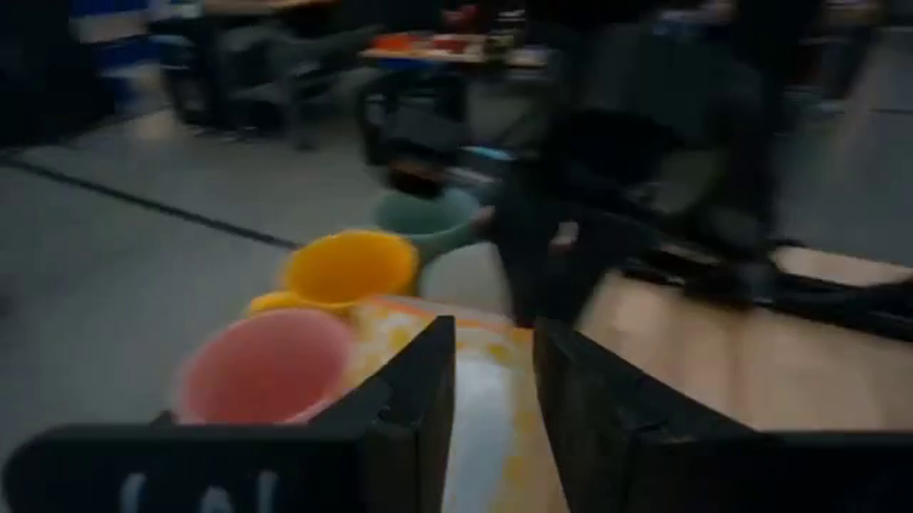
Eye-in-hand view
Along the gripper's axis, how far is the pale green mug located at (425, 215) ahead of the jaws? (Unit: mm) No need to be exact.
About 293 mm
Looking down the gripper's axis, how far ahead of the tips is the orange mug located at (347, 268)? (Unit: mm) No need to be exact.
About 218 mm
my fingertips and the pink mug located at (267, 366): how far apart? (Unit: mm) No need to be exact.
About 202 mm
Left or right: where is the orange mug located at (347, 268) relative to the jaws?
Left
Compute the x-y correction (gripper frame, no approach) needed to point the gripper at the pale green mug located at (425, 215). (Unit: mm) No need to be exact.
41 mm left, 45 mm down
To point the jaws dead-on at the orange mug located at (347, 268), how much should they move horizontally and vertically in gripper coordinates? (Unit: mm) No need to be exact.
93 mm left, 65 mm down
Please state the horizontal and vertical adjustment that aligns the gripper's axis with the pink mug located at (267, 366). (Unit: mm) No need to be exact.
122 mm left, 93 mm down
